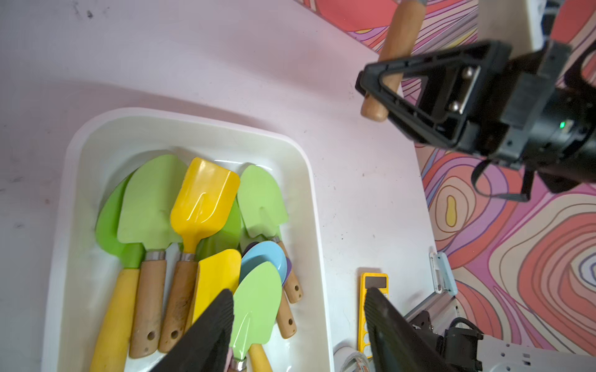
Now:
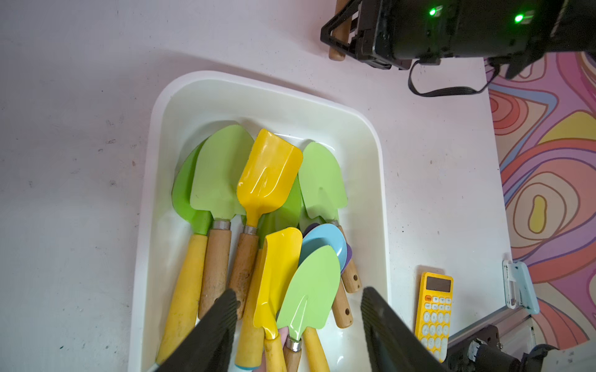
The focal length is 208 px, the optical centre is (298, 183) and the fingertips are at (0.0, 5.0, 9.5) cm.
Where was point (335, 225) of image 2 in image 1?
[275, 241]
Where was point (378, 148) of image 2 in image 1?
[308, 169]
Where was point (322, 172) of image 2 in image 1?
[262, 192]
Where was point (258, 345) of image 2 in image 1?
out of view
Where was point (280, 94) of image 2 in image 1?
[213, 126]
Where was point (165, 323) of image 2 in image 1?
[88, 369]
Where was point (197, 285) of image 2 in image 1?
[127, 322]
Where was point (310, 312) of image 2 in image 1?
[254, 329]
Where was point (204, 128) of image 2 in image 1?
[133, 159]
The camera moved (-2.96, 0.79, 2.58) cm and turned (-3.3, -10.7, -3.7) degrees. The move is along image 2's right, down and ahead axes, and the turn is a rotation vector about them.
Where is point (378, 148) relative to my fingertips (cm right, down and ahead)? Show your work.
In image 1: (308, 169)
Lens distortion: small
Corrected for the turn = (308, 169) rotated by (3.3, 10.7, 3.7) degrees = (349, 158)
Shift in x = 349 - 378 = -29 px
Pixels from centre = 349 - 298 = 51 px
Depth = (focal length * move right - pixels from centre * move ahead) / shift = (208 * (-2.96) - 51 * 2.58) / (-29) = (-615.68 - 131.58) / (-29) = -747.26 / (-29) = 25.8 cm
Right of the camera: about 9.9 cm
Down from the camera: about -4.1 cm
From the fingertips = (right, down, depth) - fingertips = (9.9, -4.1, 25.8) - (0.0, 5.0, 9.5) = (9.9, -9.1, 16.3) cm
Is that point where the fingertips would close? no
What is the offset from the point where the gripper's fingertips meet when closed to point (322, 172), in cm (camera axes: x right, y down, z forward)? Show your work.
In image 1: (262, 192)
Lens distortion: small
Corrected for the turn = (262, 192) rotated by (3.3, 10.7, 3.7) degrees = (301, 179)
Shift in x = 301 - 322 = -21 px
Pixels from centre = 301 - 298 = 3 px
Depth = (focal length * move right - pixels from centre * move ahead) / shift = (208 * (-2.96) - 3 * 2.58) / (-21) = (-615.68 - 7.74) / (-21) = -623.42 / (-21) = 29.7 cm
Right of the camera: about 3.5 cm
Down from the camera: about -1.4 cm
From the fingertips = (right, down, depth) - fingertips = (3.5, -1.4, 29.7) - (0.0, 5.0, 9.5) = (3.5, -6.4, 20.2) cm
Is that point where the fingertips would close? no
